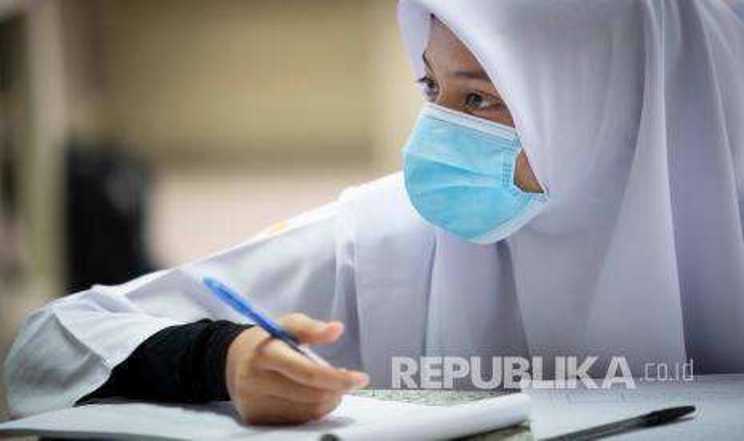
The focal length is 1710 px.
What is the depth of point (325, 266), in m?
1.652
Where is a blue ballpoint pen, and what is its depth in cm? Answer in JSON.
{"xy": [258, 318], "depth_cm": 126.3}
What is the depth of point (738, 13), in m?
1.586
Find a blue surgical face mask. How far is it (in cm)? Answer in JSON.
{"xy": [466, 174], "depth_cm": 154.9}
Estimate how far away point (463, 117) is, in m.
1.539
